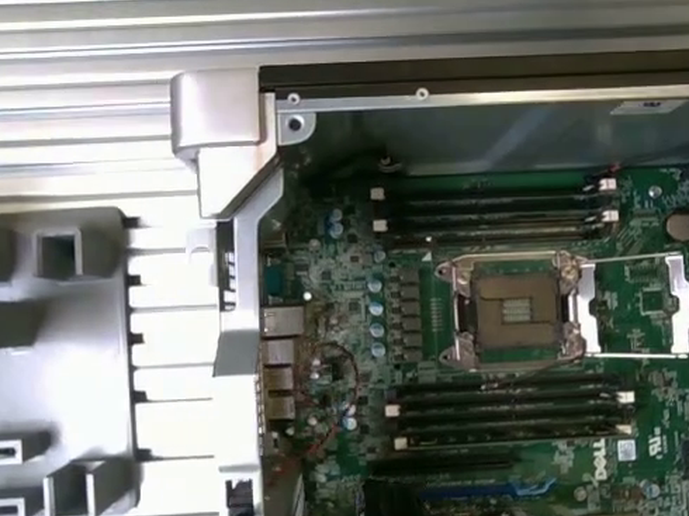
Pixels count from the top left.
**Question:** From this vantage point, how far off is the surface at <190, 463>? Measure in centimetres.
**Answer:** About 36.2 centimetres.

**Question:** In terms of distance to the camera, which is greater: the surface at <355, 265> or the surface at <622, 79>?
**Answer:** That's the surface at <355, 265>.

**Question:** Which of the surface at <454, 325> or the surface at <540, 85> is the shorter distance from the camera?
**Answer:** the surface at <540, 85>

**Question:** Would you say the surface at <245, 422> or the surface at <602, 194> is farther from the camera?
**Answer:** The surface at <602, 194> is further away.

**Question:** Judging from the image, how far is the surface at <540, 85> from the surface at <622, 79>? Measure in centimetres.
**Answer:** Somewhere around 3.3 centimetres.

**Question:** how far is the surface at <355, 265> from the surface at <602, 194> in real life
Measure in centimetres.
**Answer:** My estimate is 16.6 centimetres.

